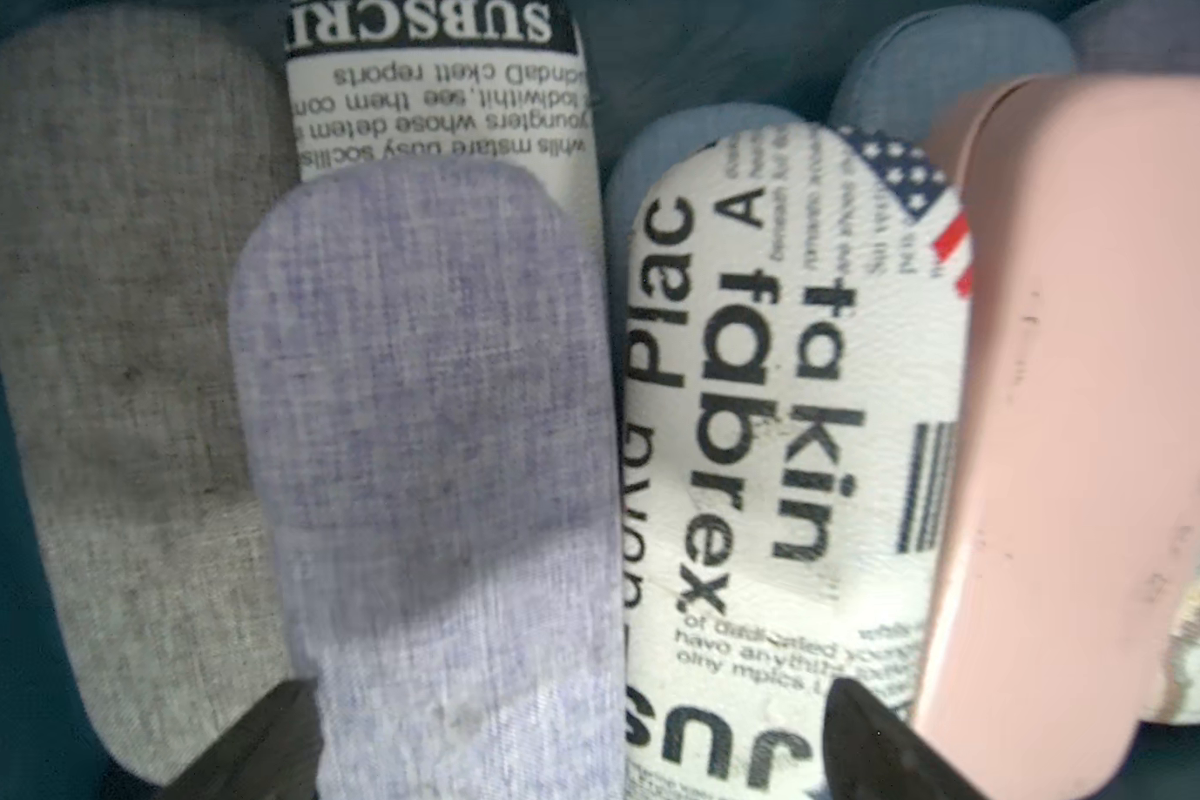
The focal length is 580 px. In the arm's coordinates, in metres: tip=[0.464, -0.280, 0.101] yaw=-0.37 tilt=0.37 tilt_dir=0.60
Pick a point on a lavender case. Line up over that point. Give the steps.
Lavender case: at (428, 473)
Spot straight below the gripper: (546, 686)
Error right in the image ~ -0.018 m
Error up in the image ~ 0.039 m
Image right, in the arm's axes = (cos(yaw), sin(yaw)) = (cos(-0.37), sin(-0.37)) = (0.932, -0.362)
Image up, in the arm's axes = (-sin(yaw), cos(yaw)) = (0.362, 0.932)
Move = error right * image right + error up * image up = -0.018 * (0.932, -0.362) + 0.039 * (0.362, 0.932) = (-0.003, 0.043) m
New position = tip + move = (0.464, -0.280) + (-0.003, 0.043) = (0.461, -0.237) m
Length of the move = sqrt((-0.003)**2 + 0.043**2) = 0.043 m
Lined up before moving (within 0.02 m)? 0.043 >= 0.02, so no
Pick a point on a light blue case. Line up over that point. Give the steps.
Light blue case: at (952, 65)
Spot straight below the gripper: (546, 686)
Error right in the image ~ 0.094 m
Error up in the image ~ 0.108 m
Image right, in the arm's axes = (cos(yaw), sin(yaw)) = (cos(-0.37), sin(-0.37)) = (0.932, -0.362)
Image up, in the arm's axes = (-sin(yaw), cos(yaw)) = (0.362, 0.932)
Move = error right * image right + error up * image up = 0.094 * (0.932, -0.362) + 0.108 * (0.362, 0.932) = (0.127, 0.067) m
New position = tip + move = (0.464, -0.280) + (0.127, 0.067) = (0.591, -0.213) m
Length of the move = sqrt(0.127**2 + 0.067**2) = 0.144 m
Lined up before moving (within 0.02 m)? 0.144 >= 0.02, so no
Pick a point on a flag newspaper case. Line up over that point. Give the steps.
Flag newspaper case: at (779, 427)
Spot straight below the gripper: (546, 686)
Error right in the image ~ 0.039 m
Error up in the image ~ 0.043 m
Image right, in the arm's axes = (cos(yaw), sin(yaw)) = (cos(-0.37), sin(-0.37)) = (0.932, -0.362)
Image up, in the arm's axes = (-sin(yaw), cos(yaw)) = (0.362, 0.932)
Move = error right * image right + error up * image up = 0.039 * (0.932, -0.362) + 0.043 * (0.362, 0.932) = (0.052, 0.026) m
New position = tip + move = (0.464, -0.280) + (0.052, 0.026) = (0.516, -0.254) m
Length of the move = sqrt(0.052**2 + 0.026**2) = 0.058 m
Lined up before moving (within 0.02 m)? 0.058 >= 0.02, so no
